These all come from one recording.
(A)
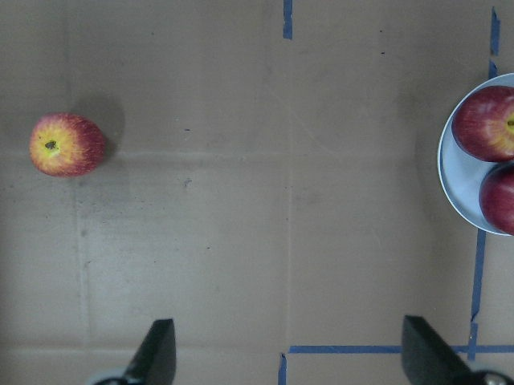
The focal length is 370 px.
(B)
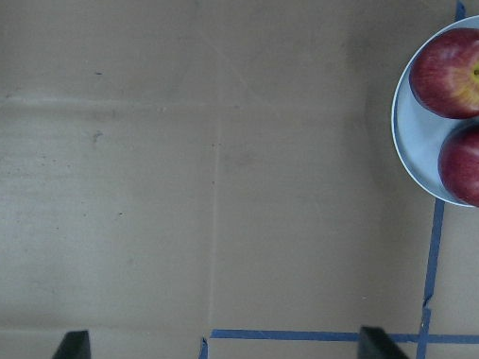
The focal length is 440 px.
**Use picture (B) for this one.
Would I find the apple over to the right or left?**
Right.

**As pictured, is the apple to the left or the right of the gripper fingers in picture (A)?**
Left.

